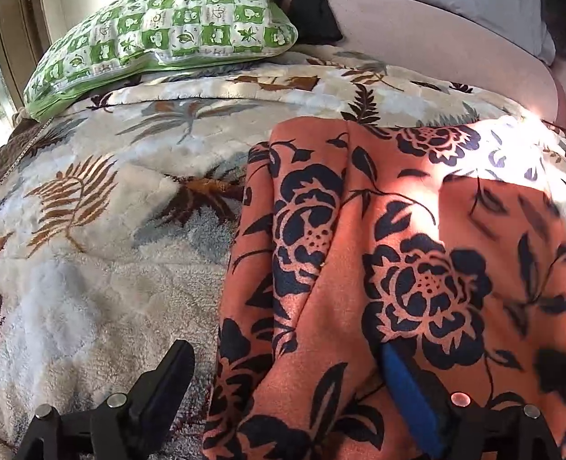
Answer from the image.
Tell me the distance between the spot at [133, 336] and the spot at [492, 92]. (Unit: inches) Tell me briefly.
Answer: Somewhere around 28.7 inches.
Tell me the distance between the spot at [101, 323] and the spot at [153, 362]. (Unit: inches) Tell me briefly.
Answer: Somewhere around 1.7 inches.
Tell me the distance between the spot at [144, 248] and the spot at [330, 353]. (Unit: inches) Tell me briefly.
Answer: Somewhere around 5.7 inches.
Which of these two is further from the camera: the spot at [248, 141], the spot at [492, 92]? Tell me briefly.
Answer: The spot at [492, 92] is further.
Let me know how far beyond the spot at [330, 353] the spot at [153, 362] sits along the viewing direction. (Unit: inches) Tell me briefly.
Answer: The gap is 1.3 inches.
